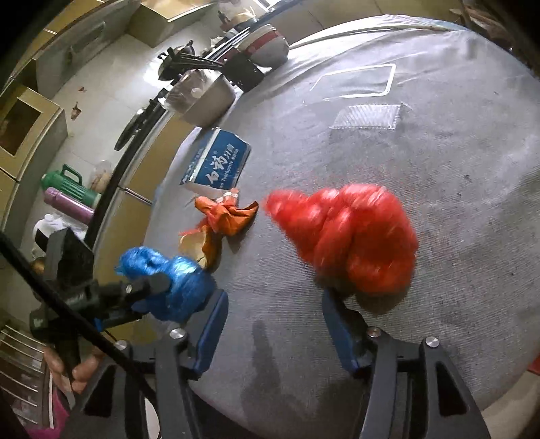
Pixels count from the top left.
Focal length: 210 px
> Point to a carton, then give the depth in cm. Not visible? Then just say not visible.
(216, 162), 24.1 centimeters
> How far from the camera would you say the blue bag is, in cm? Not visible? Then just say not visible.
around 16.4 centimeters
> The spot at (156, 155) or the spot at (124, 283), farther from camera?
the spot at (156, 155)
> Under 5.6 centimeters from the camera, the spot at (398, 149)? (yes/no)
no
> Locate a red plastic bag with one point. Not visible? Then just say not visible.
(354, 240)
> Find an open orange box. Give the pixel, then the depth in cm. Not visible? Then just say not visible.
not visible
